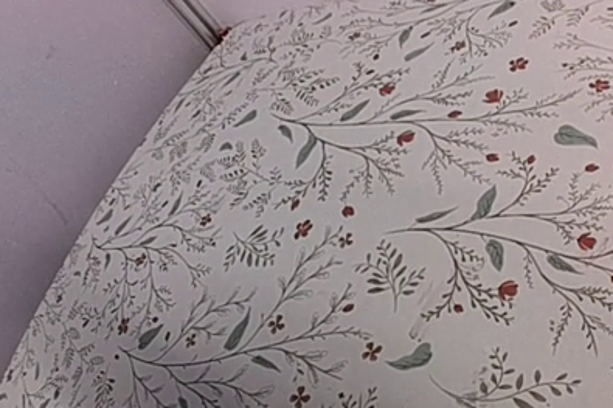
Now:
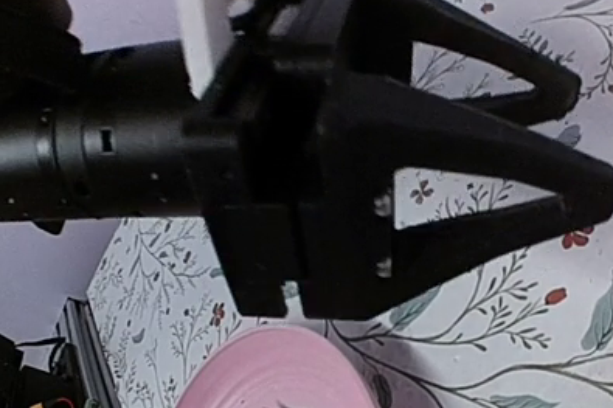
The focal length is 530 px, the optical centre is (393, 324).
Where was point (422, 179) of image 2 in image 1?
[300, 384]
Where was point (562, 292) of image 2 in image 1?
out of view
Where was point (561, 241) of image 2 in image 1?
out of view
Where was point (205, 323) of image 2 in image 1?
out of view
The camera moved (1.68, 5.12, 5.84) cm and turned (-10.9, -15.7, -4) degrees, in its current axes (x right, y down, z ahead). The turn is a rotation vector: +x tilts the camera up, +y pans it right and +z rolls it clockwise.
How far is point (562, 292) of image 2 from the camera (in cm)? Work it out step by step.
Match in image 1: out of view, so can't triangulate
Depth by eye ~ 20.3 cm
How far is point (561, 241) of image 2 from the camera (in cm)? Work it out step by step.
Match in image 1: out of view, so can't triangulate
Depth by eye ~ 21.1 cm
